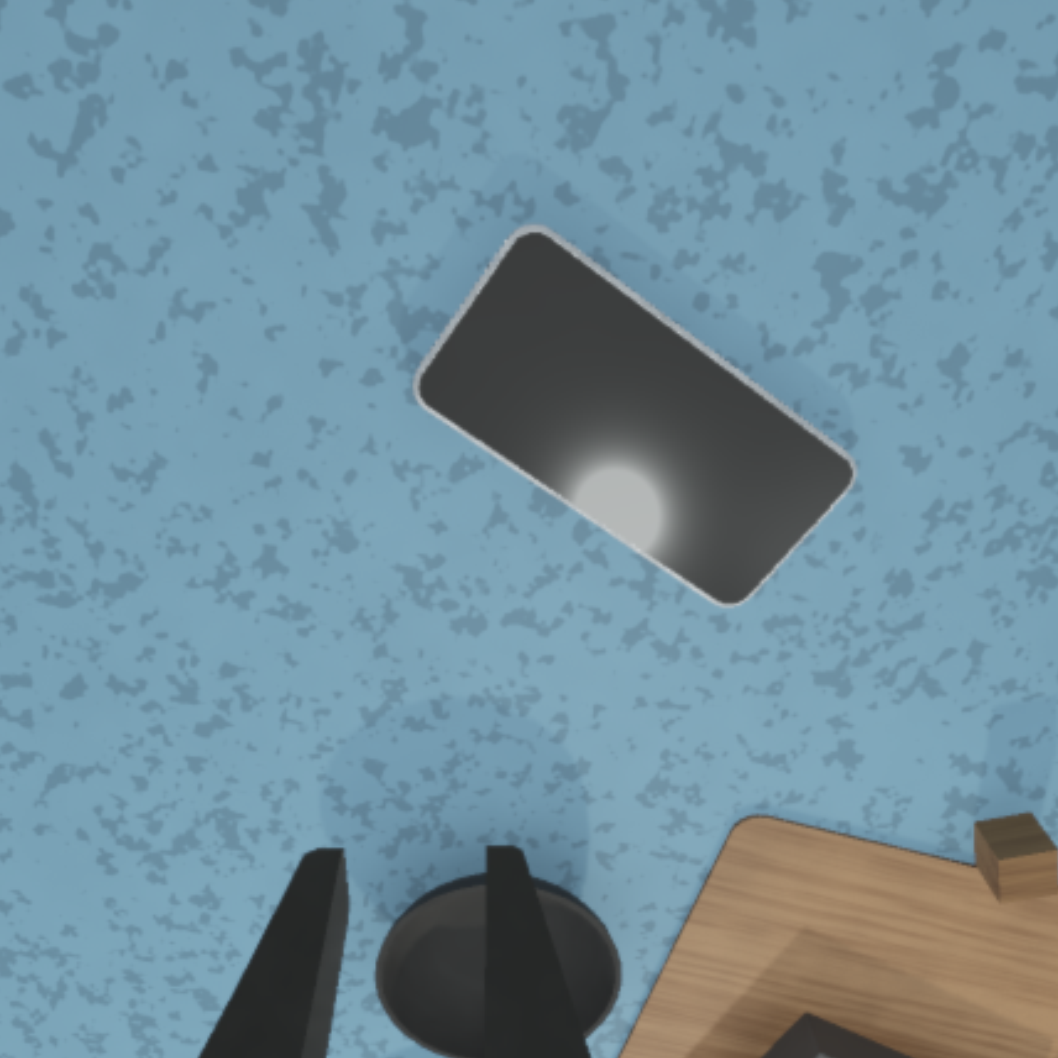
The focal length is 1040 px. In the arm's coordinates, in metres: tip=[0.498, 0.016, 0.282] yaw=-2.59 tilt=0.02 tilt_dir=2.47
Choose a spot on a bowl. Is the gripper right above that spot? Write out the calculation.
Bowl: at (451, 965)
Spot straight below the gripper: (461, 287)
Offset right in the picture ≈ -0.017 m
Offset up in the picture ≈ -0.314 m
Picture right, in the arm's axes = (cos(yaw), sin(yaw)) = (cos(-2.59), sin(-2.59)) = (-0.852, -0.524)
Picture up, in the arm's axes = (-sin(yaw), cos(yaw)) = (0.524, -0.852)
Move = offset right × picture right + offset up × picture up = -0.017 × (-0.852, -0.524) + (-0.314) × (0.524, -0.852) = (-0.150, 0.276) m
Goal = tip + move = (0.498, 0.016) + (-0.150, 0.276) = (0.348, 0.292) m
Length of the move = √((-0.150)² + 0.276²) = 0.314 m
Lined up (within 0.02 m)? 0.314 ≥ 0.02, so no
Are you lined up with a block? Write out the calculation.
Block: at (1017, 859)
Spot straight below the gripper: (461, 287)
Offset right in the picture ≈ 0.225 m
Offset up in the picture ≈ -0.239 m
Picture right, in the arm's axes = (cos(yaw), sin(yaw)) = (cos(-2.59), sin(-2.59)) = (-0.852, -0.524)
Picture up, in the arm's axes = (-sin(yaw), cos(yaw)) = (0.524, -0.852)
Move = offset right × picture right + offset up × picture up = 0.225 × (-0.852, -0.524) + (-0.239) × (0.524, -0.852) = (-0.317, 0.086) m
Goal = tip + move = (0.498, 0.016) + (-0.317, 0.086) = (0.181, 0.102) m
Length of the move = √((-0.317)² + 0.086²) = 0.328 m
Lined up (within 0.02 m)? 0.328 ≥ 0.02, so no
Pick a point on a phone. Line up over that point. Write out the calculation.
Phone: at (631, 418)
Spot straight below the gripper: (461, 287)
Offset right in the picture ≈ 0.059 m
Offset up in the picture ≈ -0.047 m
Picture right, in the arm's axes = (cos(yaw), sin(yaw)) = (cos(-2.59), sin(-2.59)) = (-0.852, -0.524)
Picture up, in the arm's axes = (-sin(yaw), cos(yaw)) = (0.524, -0.852)
Move = offset right × picture right + offset up × picture up = 0.059 × (-0.852, -0.524) + (-0.047) × (0.524, -0.852) = (-0.075, 0.009) m
Goal = tip + move = (0.498, 0.016) + (-0.075, 0.009) = (0.423, 0.025) m
Length of the move = √((-0.075)² + 0.009²) = 0.076 m
Lined up to begin with (within 0.02 m)? 0.076 ≥ 0.02, so no
